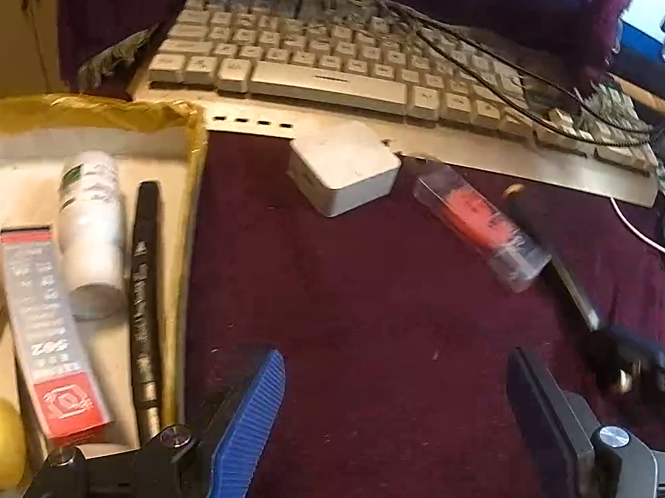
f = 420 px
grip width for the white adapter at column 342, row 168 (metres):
0.055
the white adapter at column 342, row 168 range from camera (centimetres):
21.4
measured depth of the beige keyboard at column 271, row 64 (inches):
9.8
